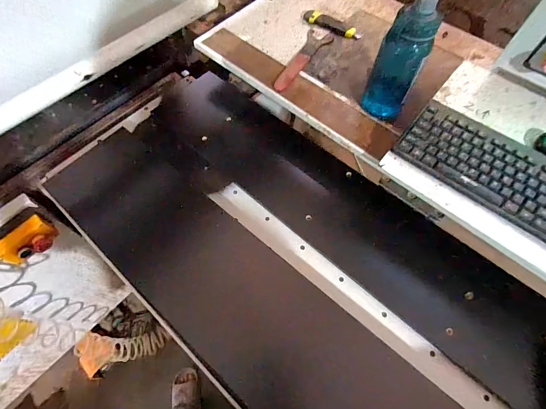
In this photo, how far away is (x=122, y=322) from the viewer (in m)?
1.369

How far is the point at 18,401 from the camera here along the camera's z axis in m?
1.215

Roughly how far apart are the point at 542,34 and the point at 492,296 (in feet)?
1.512

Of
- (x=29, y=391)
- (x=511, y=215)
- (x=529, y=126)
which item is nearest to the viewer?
(x=511, y=215)

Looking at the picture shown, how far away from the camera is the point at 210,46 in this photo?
2.507 ft

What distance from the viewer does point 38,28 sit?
1.536 feet

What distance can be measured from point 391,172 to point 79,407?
150.7 cm

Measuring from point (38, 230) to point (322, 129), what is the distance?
676mm

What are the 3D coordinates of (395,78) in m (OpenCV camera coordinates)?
(0.232, -0.239, 0.588)

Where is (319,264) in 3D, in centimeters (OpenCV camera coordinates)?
(9.6, 12.3, 65.4)

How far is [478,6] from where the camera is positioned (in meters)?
1.008

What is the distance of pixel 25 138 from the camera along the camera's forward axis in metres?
0.764

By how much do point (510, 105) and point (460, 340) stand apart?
1.513 feet

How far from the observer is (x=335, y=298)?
627 mm

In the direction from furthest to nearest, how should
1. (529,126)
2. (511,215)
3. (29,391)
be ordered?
(29,391) > (529,126) > (511,215)

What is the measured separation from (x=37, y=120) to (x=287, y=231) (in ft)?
2.298

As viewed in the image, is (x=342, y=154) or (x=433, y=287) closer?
(x=433, y=287)

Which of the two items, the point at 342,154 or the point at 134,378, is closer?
the point at 342,154

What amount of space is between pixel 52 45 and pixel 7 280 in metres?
0.629

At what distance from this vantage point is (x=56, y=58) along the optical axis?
511 mm

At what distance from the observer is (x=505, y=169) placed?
541mm

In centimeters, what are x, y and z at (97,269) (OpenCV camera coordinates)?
(-61.6, 22.6, 108.1)

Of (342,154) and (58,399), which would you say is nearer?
(342,154)
